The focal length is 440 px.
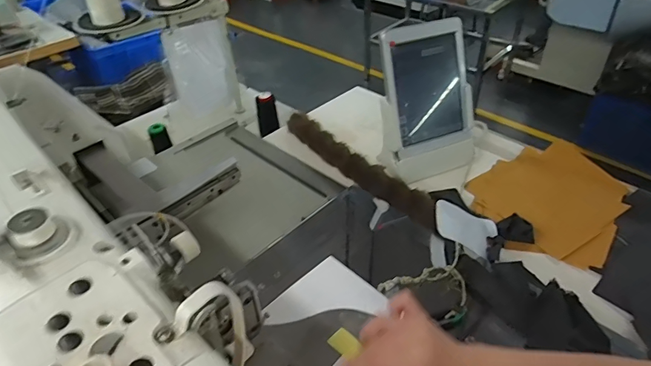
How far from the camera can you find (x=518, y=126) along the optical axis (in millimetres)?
2667

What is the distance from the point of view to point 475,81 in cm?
248.5

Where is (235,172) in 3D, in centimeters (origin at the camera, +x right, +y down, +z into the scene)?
(-14.0, -1.6, 68.3)

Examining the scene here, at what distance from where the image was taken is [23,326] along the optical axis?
248 mm

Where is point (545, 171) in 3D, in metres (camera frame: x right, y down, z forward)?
(0.385, -0.020, 0.752)

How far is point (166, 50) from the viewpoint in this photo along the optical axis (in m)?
0.947

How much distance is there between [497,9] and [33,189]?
2.284 meters

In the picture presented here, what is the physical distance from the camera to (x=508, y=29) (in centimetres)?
253.0

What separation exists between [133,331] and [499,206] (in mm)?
589

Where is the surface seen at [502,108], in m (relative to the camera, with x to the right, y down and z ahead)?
(1.118, -0.471, 2.710)

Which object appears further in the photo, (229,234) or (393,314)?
(229,234)

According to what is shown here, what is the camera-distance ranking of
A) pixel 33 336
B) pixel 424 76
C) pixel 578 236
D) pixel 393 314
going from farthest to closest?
pixel 424 76
pixel 578 236
pixel 393 314
pixel 33 336

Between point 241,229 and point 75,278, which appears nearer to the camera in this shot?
point 75,278

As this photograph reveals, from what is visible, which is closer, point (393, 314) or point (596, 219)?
point (393, 314)

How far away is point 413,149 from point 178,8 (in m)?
0.581

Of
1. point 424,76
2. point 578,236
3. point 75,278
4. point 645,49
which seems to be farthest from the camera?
point 645,49

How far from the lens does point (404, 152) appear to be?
2.368ft

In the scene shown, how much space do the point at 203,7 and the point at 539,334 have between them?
89.5cm

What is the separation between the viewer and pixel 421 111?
0.733 meters

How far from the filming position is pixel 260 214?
682 millimetres

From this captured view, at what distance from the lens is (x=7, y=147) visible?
1.251ft

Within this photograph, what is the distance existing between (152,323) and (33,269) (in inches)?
3.66

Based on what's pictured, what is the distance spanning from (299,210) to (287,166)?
129mm
